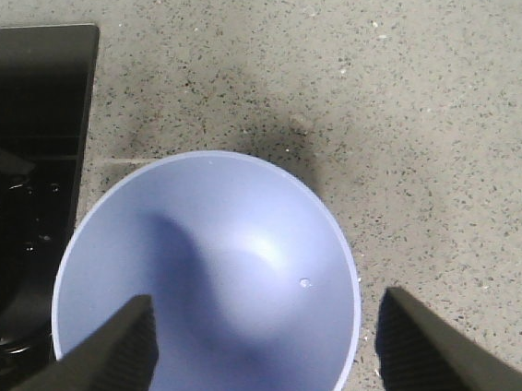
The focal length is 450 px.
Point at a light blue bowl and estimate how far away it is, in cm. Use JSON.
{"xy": [241, 257], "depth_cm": 27.9}
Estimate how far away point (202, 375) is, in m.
0.24
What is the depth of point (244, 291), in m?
0.28
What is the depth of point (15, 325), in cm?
29.4
